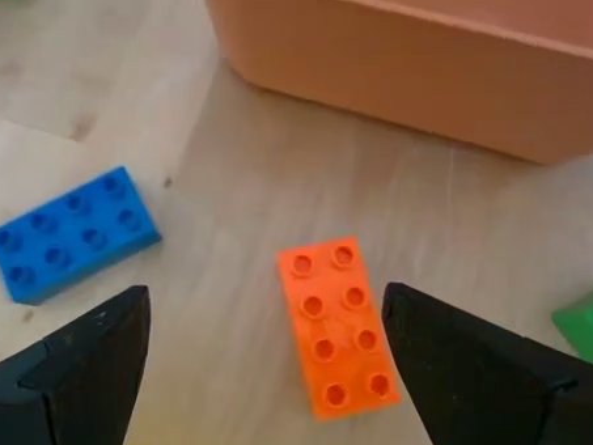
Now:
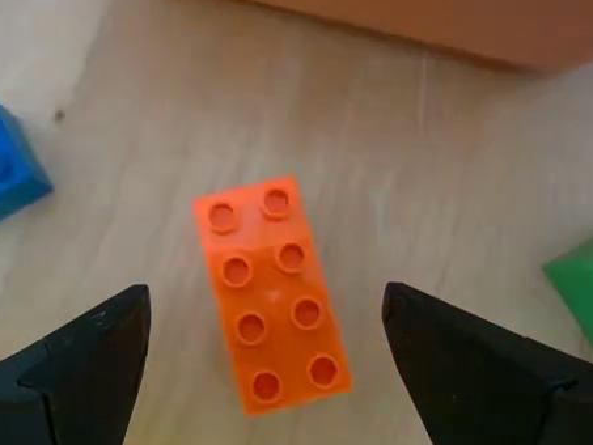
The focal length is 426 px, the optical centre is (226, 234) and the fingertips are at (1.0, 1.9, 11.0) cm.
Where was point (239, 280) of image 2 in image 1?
[316, 313]
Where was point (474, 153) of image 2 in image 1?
[492, 225]
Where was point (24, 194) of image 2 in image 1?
[144, 241]
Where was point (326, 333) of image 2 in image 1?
[381, 356]
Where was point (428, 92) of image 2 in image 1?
[455, 175]
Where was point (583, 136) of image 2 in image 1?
[578, 215]
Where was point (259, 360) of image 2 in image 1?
[331, 375]
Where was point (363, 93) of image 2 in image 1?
[404, 175]
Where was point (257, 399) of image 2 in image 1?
[329, 404]
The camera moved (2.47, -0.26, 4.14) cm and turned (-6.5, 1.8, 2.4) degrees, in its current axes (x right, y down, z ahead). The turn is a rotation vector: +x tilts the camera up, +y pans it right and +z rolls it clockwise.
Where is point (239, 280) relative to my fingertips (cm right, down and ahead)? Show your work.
Same point in image 1: (316, 313)
Lens distortion: small
Corrected for the turn = (316, 313) rotated by (6.5, -1.8, -2.4) degrees = (303, 260)
Parallax in x = 303 - 239 = 64 px
Pixels from centre = 303 - 226 = 77 px
Depth = (focal length * move right - pixels from centre * move ahead) / parallax = (426 * 2.47 - 77 * 4.14) / 64 = (1052.22 - 318.78) / 64 = 733.44 / 64 = 11.5 cm
Right of the camera = (x - centre x) * depth / focal length = (239 - 226) * 11.5 / 426 = 0.4 cm
Down from the camera = (y - centre y) * depth / focal length = (280 - 234) * 11.5 / 426 = 1.2 cm
From the fingertips = (right, down, depth) - fingertips = (0.4, 1.2, 11.5) - (1.0, 1.9, 11.0) = (-0.6, -0.7, 0.5) cm
Would the fingertips close on that exact spot? maybe
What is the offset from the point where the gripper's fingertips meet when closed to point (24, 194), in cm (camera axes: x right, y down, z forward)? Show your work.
Same point in image 1: (144, 241)
Lens distortion: small
Corrected for the turn = (144, 241) rotated by (6.5, -1.8, -2.4) degrees = (129, 196)
Parallax in x = 129 - 24 = 105 px
Pixels from centre = 129 - 226 = -97 px
Depth = (focal length * move right - pixels from centre * move ahead) / parallax = (426 * 2.47 - (-97) * 4.14) / 105 = (1052.22 - (-401.58)) / 105 = 1453.8 / 105 = 13.8 cm
Right of the camera = (x - centre x) * depth / focal length = (24 - 226) * 13.8 / 426 = -6.5 cm
Down from the camera = (y - centre y) * depth / focal length = (194 - 234) * 13.8 / 426 = -1.3 cm
From the fingertips = (right, down, depth) - fingertips = (-6.5, -1.3, 13.8) - (1.0, 1.9, 11.0) = (-7.5, -3.2, 2.8) cm
Would the fingertips close on that exact spot? no
